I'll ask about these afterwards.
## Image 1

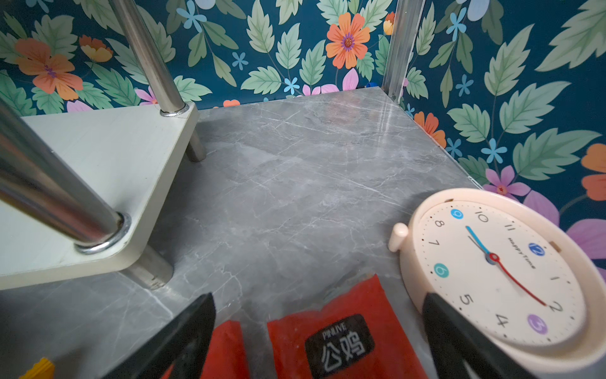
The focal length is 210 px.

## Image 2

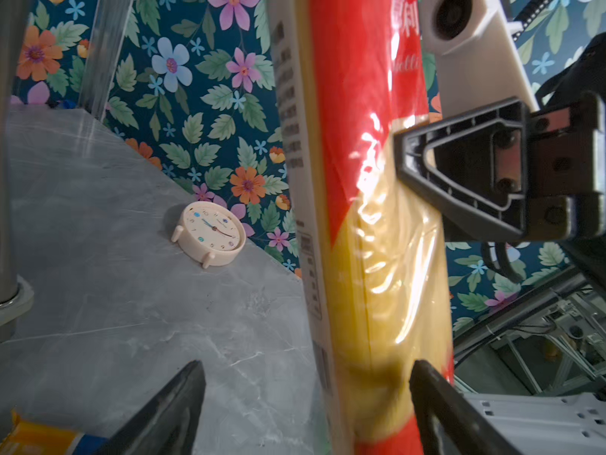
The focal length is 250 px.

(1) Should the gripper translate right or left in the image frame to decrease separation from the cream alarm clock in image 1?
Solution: right
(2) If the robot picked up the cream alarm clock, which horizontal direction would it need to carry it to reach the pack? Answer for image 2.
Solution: right
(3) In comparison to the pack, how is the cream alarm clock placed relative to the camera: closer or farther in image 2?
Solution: farther
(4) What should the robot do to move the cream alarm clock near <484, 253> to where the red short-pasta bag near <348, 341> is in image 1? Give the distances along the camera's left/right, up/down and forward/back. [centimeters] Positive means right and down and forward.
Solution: [-10.9, 4.1, -3.1]
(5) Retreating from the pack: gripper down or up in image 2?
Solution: down
